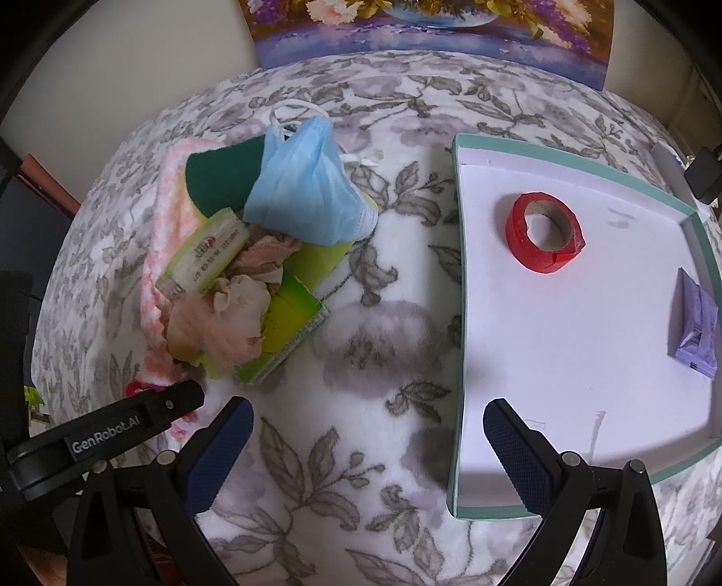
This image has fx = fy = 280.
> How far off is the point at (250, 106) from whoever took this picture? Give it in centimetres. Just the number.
27.5
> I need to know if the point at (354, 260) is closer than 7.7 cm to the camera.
No.
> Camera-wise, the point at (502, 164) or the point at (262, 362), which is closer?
point at (262, 362)
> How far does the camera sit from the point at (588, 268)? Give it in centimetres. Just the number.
14.4
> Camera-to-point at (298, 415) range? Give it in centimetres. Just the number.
15.2
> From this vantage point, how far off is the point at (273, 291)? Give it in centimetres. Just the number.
14.2
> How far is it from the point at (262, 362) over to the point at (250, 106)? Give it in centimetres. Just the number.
35.7
